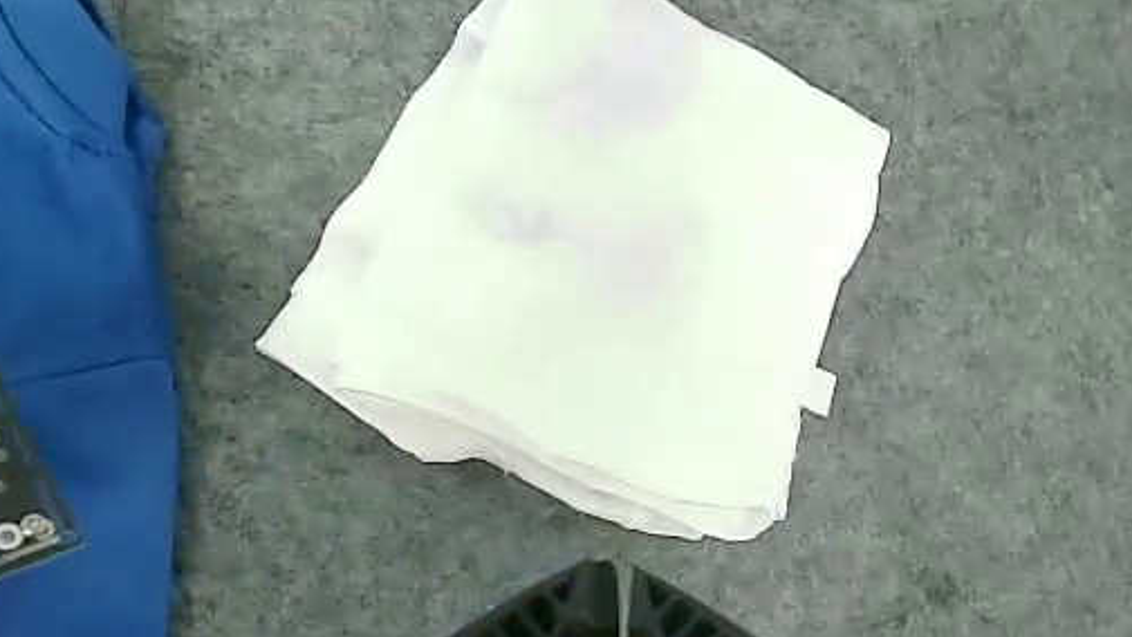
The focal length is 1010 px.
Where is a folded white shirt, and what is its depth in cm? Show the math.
Position in the image: (599, 245)
Edge pixels: (396, 124), (826, 411)
Size in pixels = √((826 − 396)² + (411 − 124)²) = 517 px
Real size ≈ 15.9 cm
Depth = focal length × real size / size in pixels = 1010 × 15.9 / 517 = 31.1 cm
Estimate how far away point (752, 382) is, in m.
0.311
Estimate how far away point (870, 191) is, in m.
0.340
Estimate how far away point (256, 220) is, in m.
0.294
